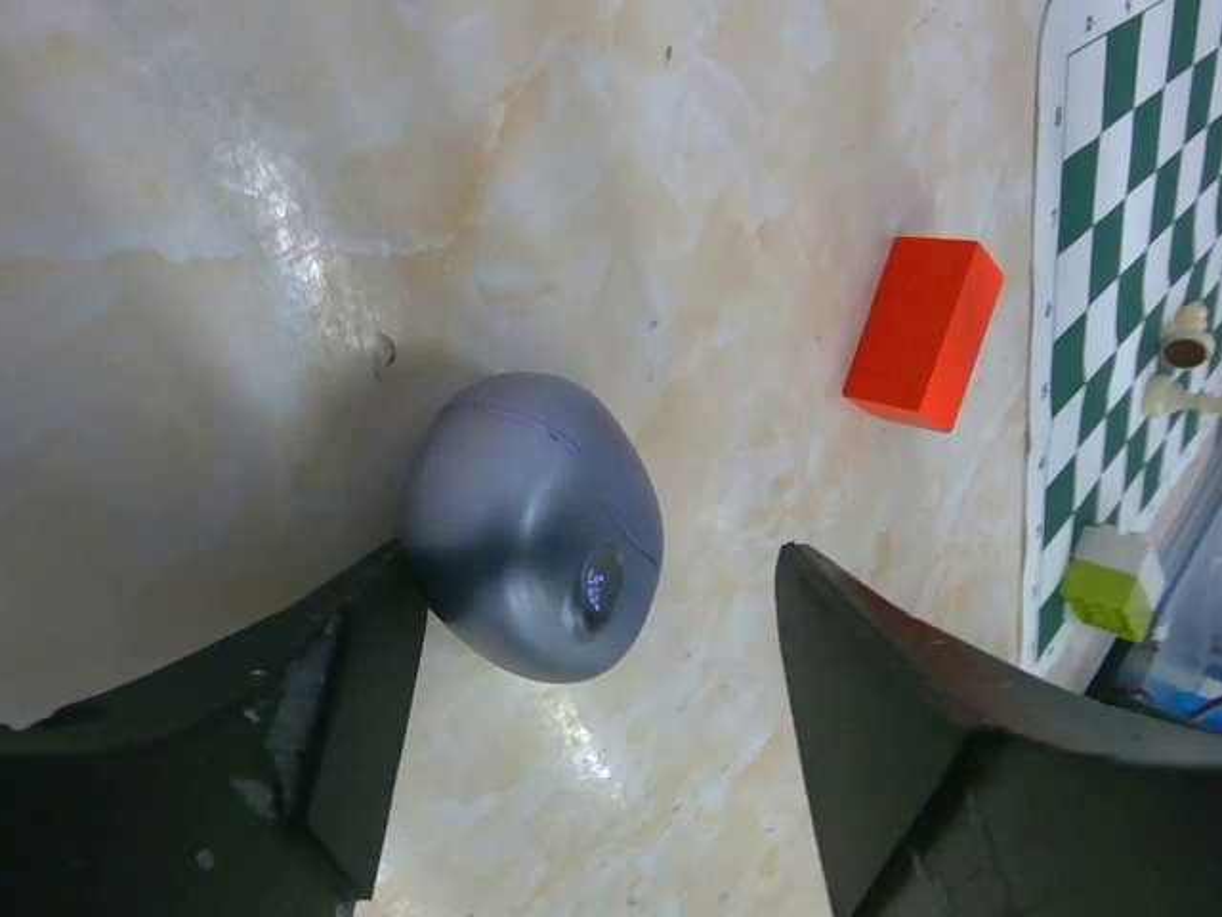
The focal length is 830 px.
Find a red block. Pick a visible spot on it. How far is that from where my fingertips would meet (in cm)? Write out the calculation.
Where the fingertips would meet: pixel (593, 566), depth ≈ 14.9 cm
Red block: pixel (936, 295), depth ≈ 23.0 cm
Forward = object depth − fingertip depth = 23.0 − 14.9 = 8.1 cm
Right of the fingertips ≈ 9.6 cm
Down from the fingertips ≈ -6.5 cm
Straight-line distance = √(forward² + right² + down²) = √(8.1² + 9.6² + (-6.5)²) = 14.1 cm
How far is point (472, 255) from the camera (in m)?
0.148
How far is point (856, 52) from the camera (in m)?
0.209
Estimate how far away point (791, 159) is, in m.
0.201
